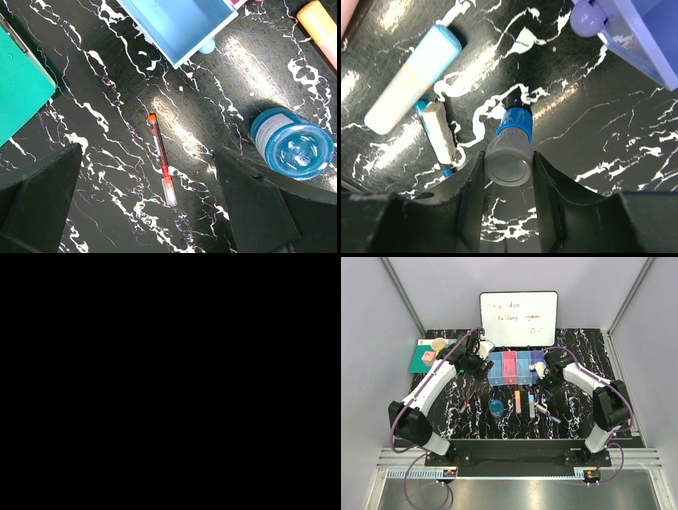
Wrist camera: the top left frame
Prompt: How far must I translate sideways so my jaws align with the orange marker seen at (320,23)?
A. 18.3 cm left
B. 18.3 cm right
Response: B

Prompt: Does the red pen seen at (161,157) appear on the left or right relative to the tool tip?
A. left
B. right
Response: B

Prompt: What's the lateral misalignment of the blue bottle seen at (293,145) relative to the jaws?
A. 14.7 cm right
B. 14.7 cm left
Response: A

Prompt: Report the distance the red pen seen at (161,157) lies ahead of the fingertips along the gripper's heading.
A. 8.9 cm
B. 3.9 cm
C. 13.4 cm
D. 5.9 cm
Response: A

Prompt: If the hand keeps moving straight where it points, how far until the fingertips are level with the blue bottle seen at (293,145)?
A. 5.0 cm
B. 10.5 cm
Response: A

